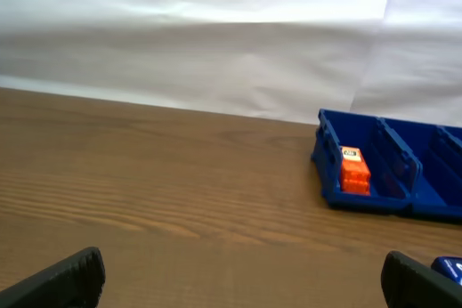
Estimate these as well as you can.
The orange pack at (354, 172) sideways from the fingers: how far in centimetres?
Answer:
right 14.3
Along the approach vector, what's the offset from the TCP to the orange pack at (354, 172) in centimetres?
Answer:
28.5
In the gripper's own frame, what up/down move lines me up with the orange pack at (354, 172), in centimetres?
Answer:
down 11.6
